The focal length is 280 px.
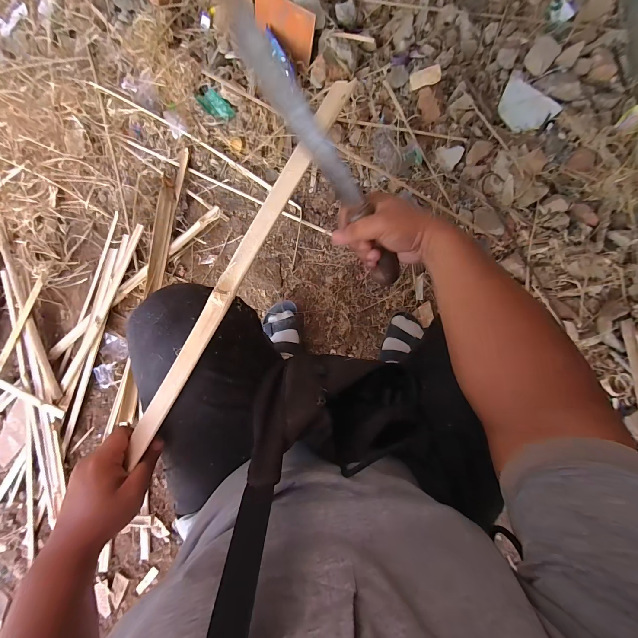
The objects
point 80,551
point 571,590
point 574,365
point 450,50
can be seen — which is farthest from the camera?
point 450,50

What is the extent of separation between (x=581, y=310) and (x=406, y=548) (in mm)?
777

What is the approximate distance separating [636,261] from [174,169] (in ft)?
4.251

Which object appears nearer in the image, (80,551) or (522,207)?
(80,551)

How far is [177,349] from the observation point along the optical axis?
1.142 ft

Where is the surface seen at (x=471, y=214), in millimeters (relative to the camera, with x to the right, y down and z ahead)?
(426, -292, 782)

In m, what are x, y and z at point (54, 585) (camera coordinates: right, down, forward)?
(-0.255, 0.256, 0.271)

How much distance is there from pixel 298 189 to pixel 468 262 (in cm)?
66.2

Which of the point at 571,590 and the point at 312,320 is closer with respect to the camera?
the point at 571,590

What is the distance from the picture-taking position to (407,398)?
0.372m

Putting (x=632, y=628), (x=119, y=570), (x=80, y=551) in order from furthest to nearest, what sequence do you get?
(x=119, y=570), (x=80, y=551), (x=632, y=628)

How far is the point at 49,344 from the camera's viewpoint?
0.836m

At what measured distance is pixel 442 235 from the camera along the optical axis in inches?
12.07

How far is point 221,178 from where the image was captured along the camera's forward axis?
854mm

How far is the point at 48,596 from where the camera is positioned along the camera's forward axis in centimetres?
26.8

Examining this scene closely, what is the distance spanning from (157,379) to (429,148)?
0.870m

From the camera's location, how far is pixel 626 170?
0.754m

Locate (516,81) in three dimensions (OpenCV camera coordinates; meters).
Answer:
(0.580, -0.695, 0.822)

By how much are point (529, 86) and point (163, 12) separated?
1092 millimetres

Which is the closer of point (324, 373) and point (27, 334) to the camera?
point (324, 373)

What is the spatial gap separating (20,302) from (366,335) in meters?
1.007

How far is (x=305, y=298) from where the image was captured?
800 millimetres

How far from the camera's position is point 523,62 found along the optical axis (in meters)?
0.831
